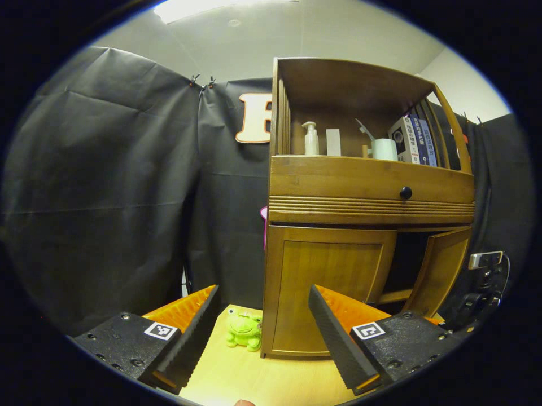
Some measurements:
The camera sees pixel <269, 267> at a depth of 35.9 centimeters.
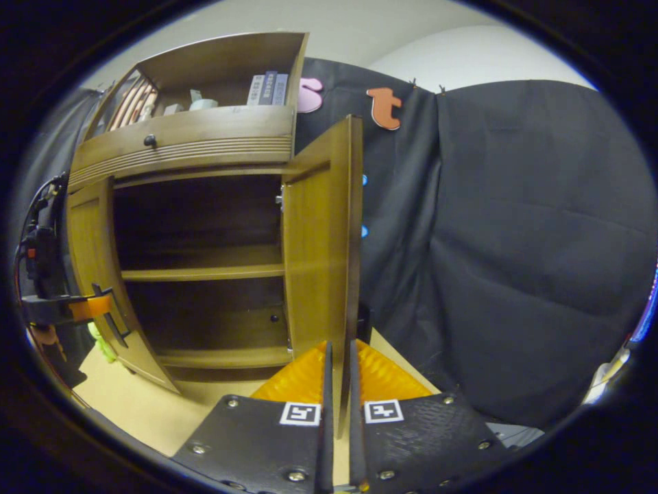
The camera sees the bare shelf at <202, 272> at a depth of 34.4 centimeters.
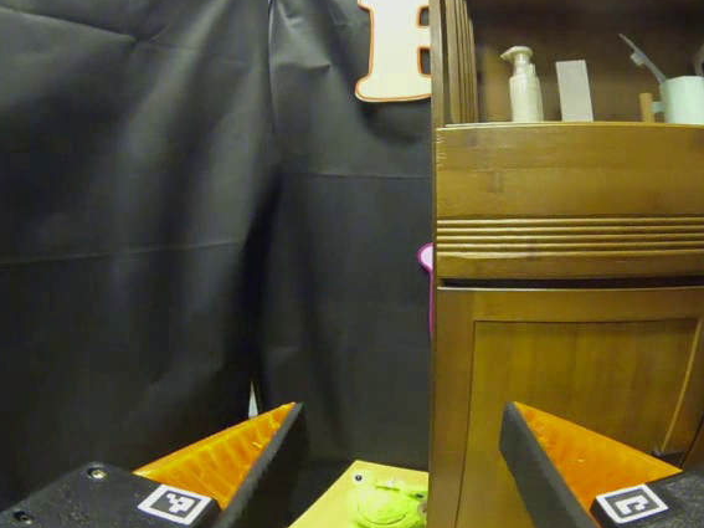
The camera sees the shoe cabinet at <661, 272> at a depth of 24.8 centimeters.
